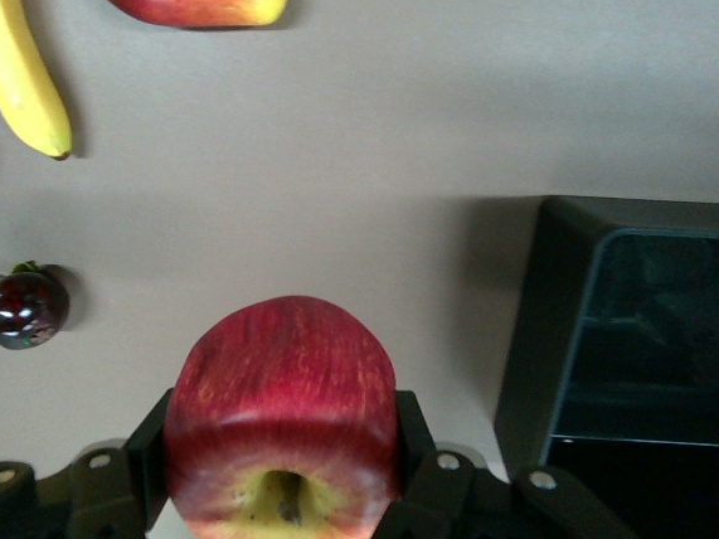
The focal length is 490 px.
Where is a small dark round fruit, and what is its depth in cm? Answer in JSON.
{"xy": [24, 307], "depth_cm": 36.0}
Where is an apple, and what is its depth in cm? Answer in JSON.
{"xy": [281, 389], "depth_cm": 12.2}
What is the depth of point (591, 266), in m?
0.274
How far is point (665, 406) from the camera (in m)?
0.424
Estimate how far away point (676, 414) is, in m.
0.426
